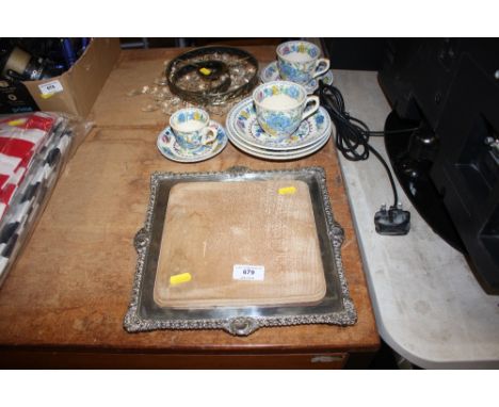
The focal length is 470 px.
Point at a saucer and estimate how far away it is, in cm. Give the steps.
Location: (263, 141)
Edge pixels: (226, 125), (330, 133)
Span in pixels = sqrt((330 - 226)**2 + (133 - 125)**2) = 104 px
Physical span ~ 17.1 cm
Distance = focal length * physical span / span in pixels = 470 * 17.1 / 104 = 77.3 cm
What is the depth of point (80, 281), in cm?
63.8
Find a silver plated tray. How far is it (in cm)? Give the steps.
Location: (239, 314)
Edge pixels: (137, 270), (339, 259)
Span in pixels = sqrt((339 - 137)**2 + (270 - 259)**2) = 202 px
Physical span ~ 26.0 cm
Distance = focal length * physical span / span in pixels = 470 * 26.0 / 202 = 60.5 cm
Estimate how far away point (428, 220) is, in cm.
67.1
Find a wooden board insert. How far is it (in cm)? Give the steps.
Location: (240, 240)
Edge pixels: (161, 248), (317, 242)
Span in pixels = sqrt((317 - 161)**2 + (248 - 242)**2) = 156 px
Physical span ~ 21.6 cm
Distance = focal length * physical span / span in pixels = 470 * 21.6 / 156 = 65.1 cm
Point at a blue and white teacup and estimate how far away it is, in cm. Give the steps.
Location: (283, 108)
Edge pixels: (256, 112), (318, 101)
Span in pixels = sqrt((318 - 256)**2 + (112 - 101)**2) = 63 px
Physical span ~ 9.9 cm
Distance = focal length * physical span / span in pixels = 470 * 9.9 / 63 = 73.9 cm
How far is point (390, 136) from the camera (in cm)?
79.3
